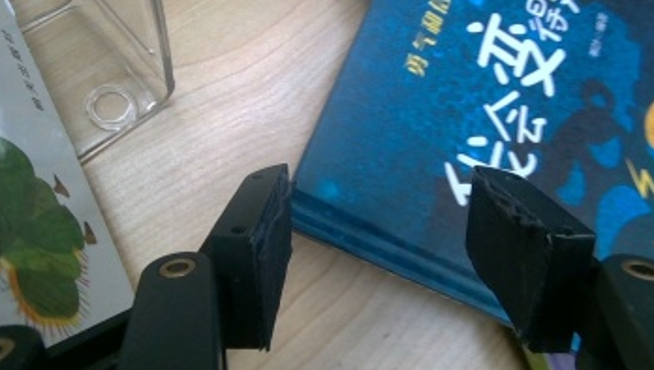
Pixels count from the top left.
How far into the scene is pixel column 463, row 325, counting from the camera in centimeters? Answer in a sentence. The distance from the camera to pixel column 463, row 325 is 15.6 centimeters.
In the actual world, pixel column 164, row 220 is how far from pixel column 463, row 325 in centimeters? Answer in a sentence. The estimated distance from pixel column 463, row 325 to pixel column 164, row 220 is 11.6 centimeters.
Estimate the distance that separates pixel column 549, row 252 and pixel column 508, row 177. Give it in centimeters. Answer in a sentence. From pixel column 549, row 252 to pixel column 508, row 177 it is 3.0 centimeters.
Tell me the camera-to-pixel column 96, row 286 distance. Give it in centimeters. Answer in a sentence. Relative to the camera, pixel column 96, row 286 sits at a depth of 10.3 centimeters.
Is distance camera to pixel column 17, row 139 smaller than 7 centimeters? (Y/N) N
